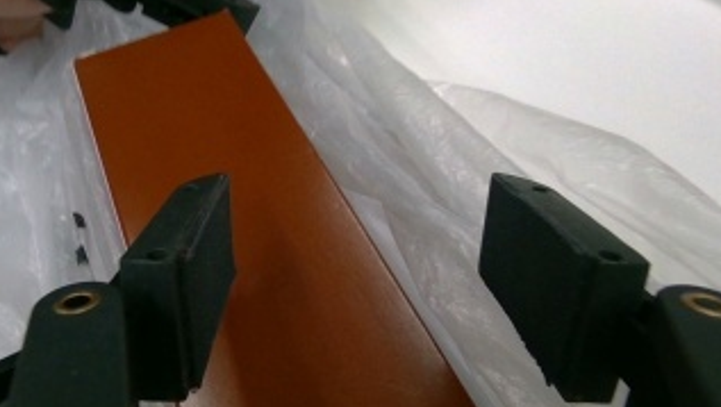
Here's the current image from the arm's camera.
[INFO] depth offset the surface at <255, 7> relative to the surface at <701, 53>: -4.5 cm.
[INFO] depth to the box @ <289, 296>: 12.1 cm.
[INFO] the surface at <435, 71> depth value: 21.9 cm.
